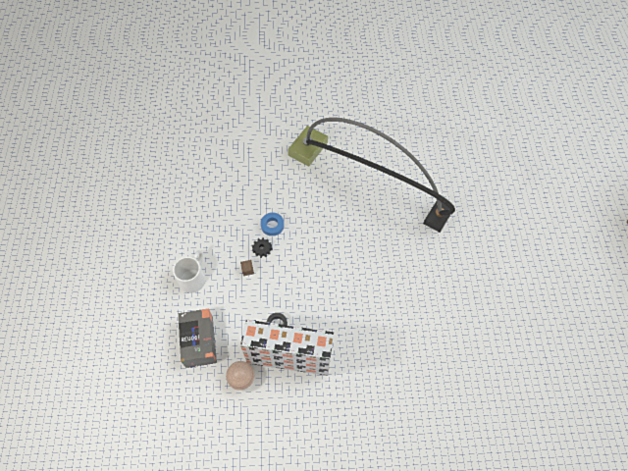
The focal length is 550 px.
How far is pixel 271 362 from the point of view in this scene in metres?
1.281

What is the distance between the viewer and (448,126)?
65.75 inches

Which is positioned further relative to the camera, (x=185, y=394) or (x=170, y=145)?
(x=170, y=145)

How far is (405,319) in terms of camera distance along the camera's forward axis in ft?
4.534

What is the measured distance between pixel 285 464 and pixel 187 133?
38.40 inches

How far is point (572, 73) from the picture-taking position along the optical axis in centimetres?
177.6

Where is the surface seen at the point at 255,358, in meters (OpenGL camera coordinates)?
(-0.136, -0.286, -1.270)

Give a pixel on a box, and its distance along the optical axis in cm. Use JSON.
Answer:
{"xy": [196, 338], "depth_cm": 129.0}

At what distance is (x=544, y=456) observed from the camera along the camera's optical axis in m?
1.234

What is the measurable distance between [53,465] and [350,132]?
1161mm

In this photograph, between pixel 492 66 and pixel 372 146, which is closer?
pixel 372 146

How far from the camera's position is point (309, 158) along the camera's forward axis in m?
1.565

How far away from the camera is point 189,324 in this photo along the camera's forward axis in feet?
4.282

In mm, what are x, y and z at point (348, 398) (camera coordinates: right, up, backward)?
(82, -386, -1290)

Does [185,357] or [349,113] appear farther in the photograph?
[349,113]

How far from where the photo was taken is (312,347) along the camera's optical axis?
1.188m

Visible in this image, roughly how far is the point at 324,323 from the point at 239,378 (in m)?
0.256

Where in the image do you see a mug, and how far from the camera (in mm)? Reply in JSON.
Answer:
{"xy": [189, 271], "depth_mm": 1434}

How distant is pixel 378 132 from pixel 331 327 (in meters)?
0.498

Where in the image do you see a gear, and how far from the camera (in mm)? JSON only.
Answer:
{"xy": [264, 250], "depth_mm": 1450}
